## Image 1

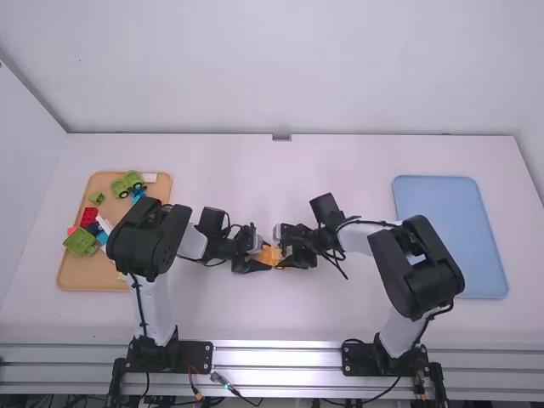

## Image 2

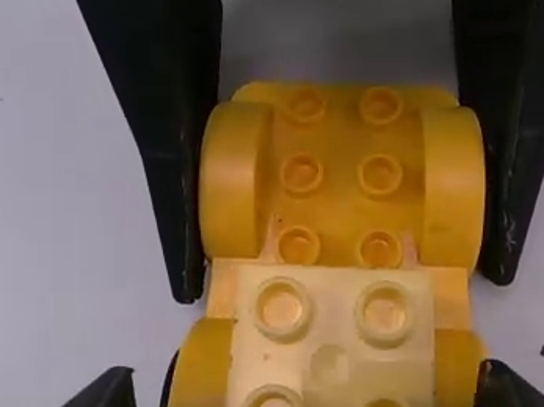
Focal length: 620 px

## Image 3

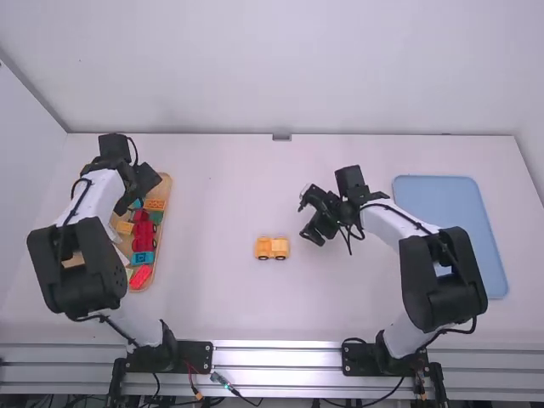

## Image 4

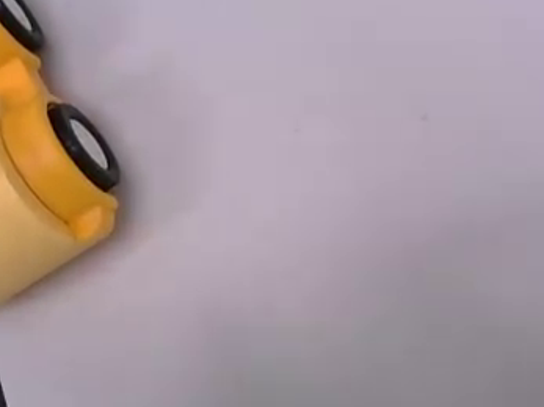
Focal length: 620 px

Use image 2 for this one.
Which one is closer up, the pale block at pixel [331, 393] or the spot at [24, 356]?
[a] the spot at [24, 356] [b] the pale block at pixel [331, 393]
b
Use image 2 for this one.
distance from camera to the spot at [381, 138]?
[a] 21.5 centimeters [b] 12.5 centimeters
b
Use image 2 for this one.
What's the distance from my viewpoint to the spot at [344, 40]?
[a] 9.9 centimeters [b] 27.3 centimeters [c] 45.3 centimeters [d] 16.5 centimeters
d
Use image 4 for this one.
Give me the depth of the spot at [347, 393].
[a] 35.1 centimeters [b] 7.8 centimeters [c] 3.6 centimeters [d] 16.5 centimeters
d
